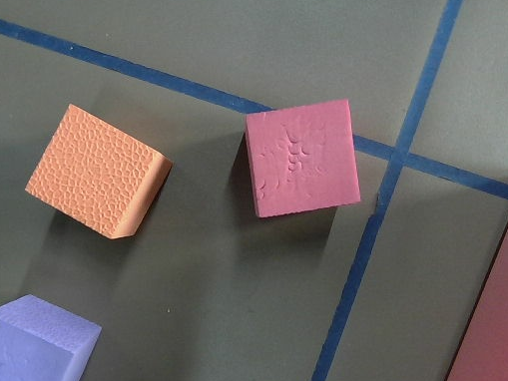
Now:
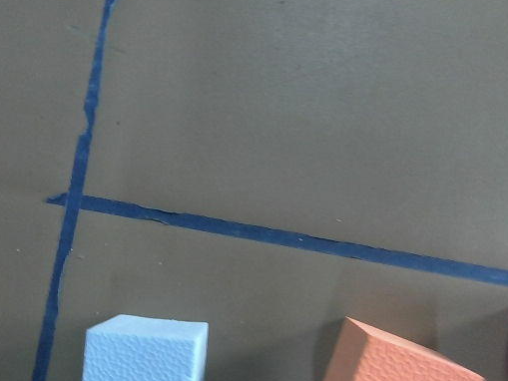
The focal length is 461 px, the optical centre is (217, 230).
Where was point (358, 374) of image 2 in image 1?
[55, 135]
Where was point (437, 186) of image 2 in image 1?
[197, 14]
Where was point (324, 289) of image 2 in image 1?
[85, 95]
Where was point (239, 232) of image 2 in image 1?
[18, 34]
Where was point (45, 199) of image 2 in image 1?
out of view
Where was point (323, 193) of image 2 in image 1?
[97, 8]
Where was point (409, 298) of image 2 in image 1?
[156, 112]
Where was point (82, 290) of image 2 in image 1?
out of view
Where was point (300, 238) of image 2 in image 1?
[71, 47]
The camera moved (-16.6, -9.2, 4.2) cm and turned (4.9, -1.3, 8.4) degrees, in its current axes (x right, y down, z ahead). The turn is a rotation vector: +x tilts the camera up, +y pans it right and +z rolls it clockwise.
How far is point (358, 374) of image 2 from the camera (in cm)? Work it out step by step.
Same point in image 1: (55, 135)
Lens distortion: small
Without the rotation = (55, 135) rotated by (-4.9, 1.3, -8.4) degrees = (59, 199)
Parallax in x = 59 − 358 = -299 px
Pixels from centre = 59 − 217 = -158 px
Depth = (focal length × move right − pixels from centre × move ahead) ÷ parallax = (461 × (-16.6) − (-158) × 4.2) ÷ (-299) = (-7652.6 − (-663.6)) ÷ (-299) = -6989 ÷ (-299) = 23.4 cm
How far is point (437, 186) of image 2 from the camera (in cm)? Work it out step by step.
Same point in image 1: (197, 14)
Lens distortion: small
Without the rotation = (197, 14) rotated by (-4.9, 1.3, -8.4) degrees = (181, 65)
Parallax in x = 181 − 437 = -256 px
Pixels from centre = 181 − 217 = -36 px
Depth = (focal length × move right − pixels from centre × move ahead) ÷ parallax = (461 × (-16.6) − (-36) × 4.2) ÷ (-256) = (-7652.6 − (-151.2)) ÷ (-256) = -7501.4 ÷ (-256) = 29.3 cm
